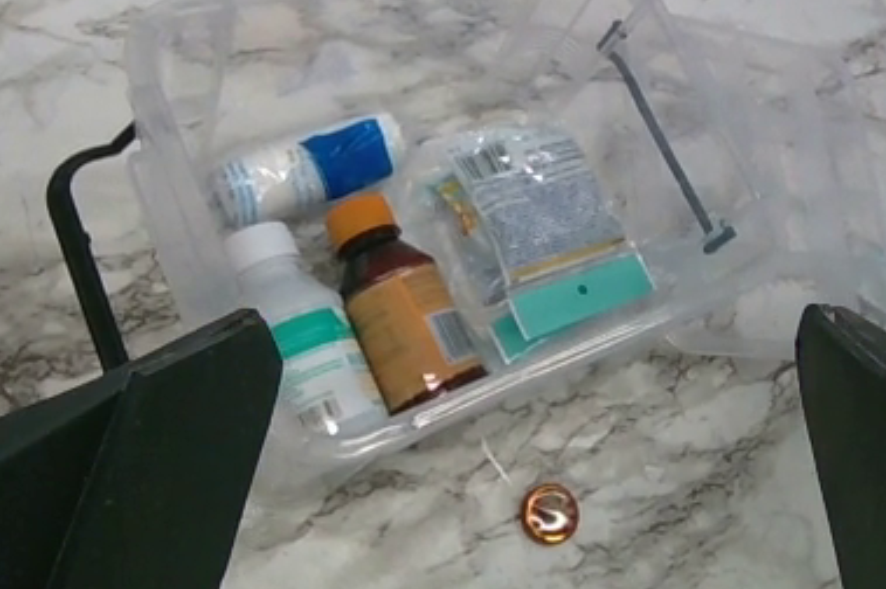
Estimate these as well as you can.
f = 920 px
Query: If the end effector travels 3.6 inches straight along where it's pointed, does it stop short of the brown bottle?
Result: Yes
Query: How far does the arm still need to advance before the fingertips are even with the small round copper-red tin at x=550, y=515? Tell me briefly.
Result: Approximately 2.9 inches.
Query: The gripper must shift which way to line up with the brown bottle, left or right? Tell me briefly.
Result: Left, no doubt.
